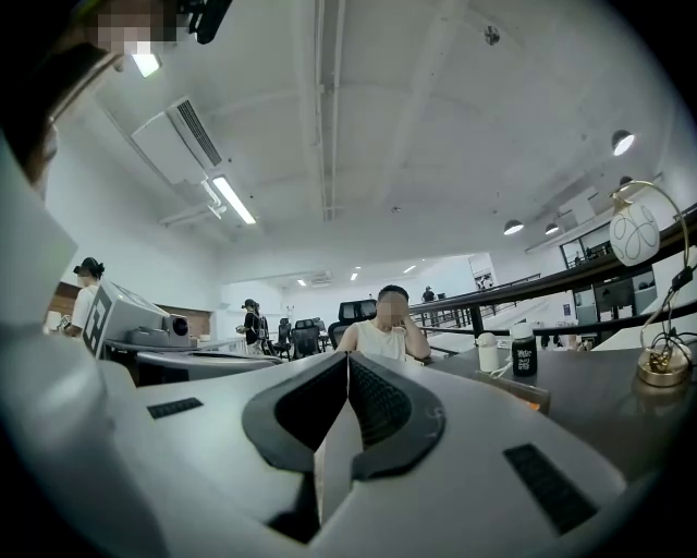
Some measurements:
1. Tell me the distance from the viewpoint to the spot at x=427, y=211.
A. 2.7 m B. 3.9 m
B
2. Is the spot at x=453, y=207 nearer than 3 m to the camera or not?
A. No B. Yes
A
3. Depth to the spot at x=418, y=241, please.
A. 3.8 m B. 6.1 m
A
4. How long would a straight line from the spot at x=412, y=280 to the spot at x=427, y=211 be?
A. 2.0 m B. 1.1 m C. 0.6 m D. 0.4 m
A
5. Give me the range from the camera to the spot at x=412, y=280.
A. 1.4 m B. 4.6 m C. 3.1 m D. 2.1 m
B
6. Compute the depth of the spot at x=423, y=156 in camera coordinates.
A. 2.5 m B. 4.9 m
A
